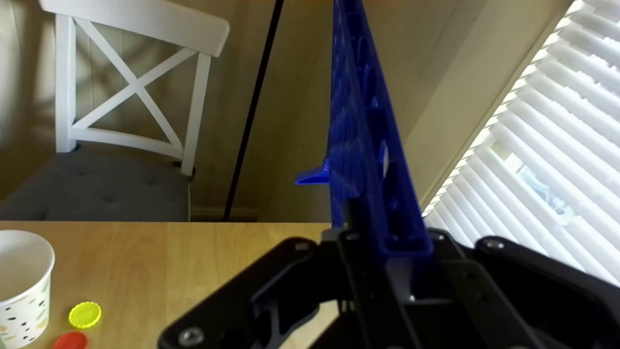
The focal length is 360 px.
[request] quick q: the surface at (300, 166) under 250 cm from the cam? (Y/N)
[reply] Y
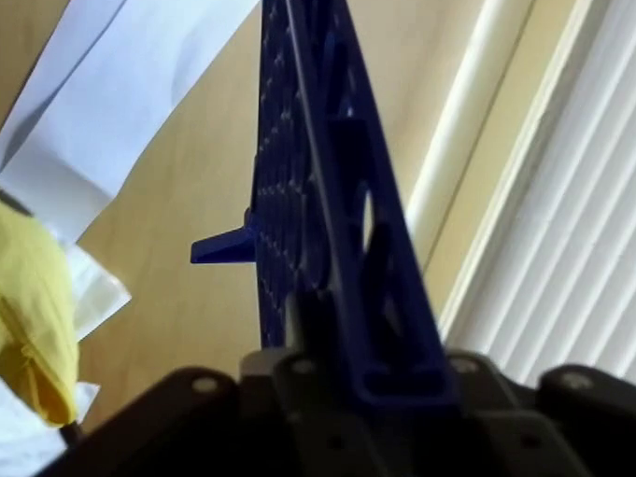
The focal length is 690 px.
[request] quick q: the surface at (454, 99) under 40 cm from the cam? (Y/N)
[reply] N
